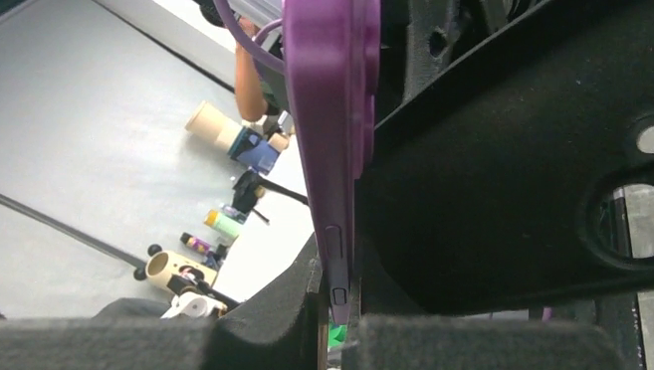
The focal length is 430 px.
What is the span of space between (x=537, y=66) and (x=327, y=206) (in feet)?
0.210

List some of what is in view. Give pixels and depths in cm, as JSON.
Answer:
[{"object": "black case", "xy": [549, 179], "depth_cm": 10.4}, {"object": "phone", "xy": [329, 99], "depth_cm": 6.2}]

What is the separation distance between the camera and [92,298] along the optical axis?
2440 mm

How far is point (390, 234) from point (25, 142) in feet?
10.157

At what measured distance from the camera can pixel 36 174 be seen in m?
2.615

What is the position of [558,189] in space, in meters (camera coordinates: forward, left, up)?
(0.103, -0.058, -0.001)

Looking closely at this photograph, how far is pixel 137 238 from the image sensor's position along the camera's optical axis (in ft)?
8.710

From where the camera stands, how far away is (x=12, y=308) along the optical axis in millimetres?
2296

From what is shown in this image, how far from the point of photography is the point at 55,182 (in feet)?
8.623

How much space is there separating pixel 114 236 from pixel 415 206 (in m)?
2.795

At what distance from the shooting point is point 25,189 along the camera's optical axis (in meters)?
2.554

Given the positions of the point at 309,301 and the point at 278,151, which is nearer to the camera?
the point at 309,301

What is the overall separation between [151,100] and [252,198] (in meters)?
1.046

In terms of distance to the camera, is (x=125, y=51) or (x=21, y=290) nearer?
(x=21, y=290)

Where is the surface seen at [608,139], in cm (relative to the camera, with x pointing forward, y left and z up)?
(9.5, -6.6, 1.1)

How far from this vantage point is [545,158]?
10.4 centimetres

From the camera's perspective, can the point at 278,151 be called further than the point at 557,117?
Yes

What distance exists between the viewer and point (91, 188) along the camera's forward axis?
8.818 feet
